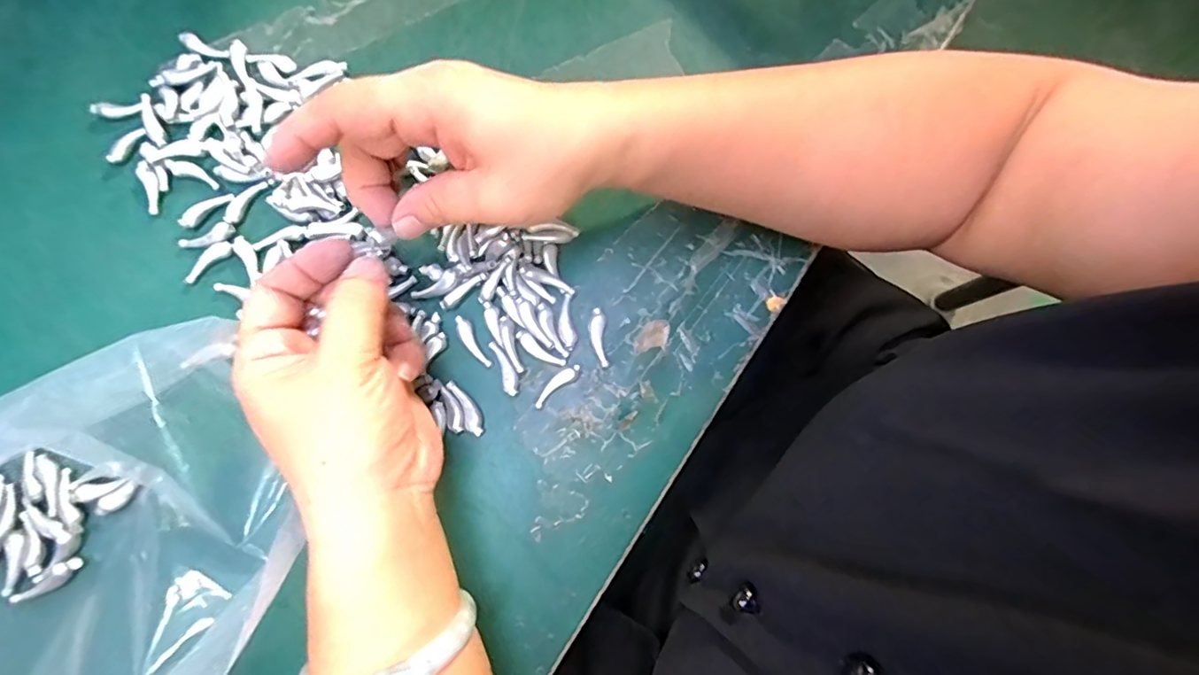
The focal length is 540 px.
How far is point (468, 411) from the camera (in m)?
0.272
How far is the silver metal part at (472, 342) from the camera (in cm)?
28.0
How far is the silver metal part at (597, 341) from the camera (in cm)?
28.2
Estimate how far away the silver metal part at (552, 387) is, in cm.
27.7
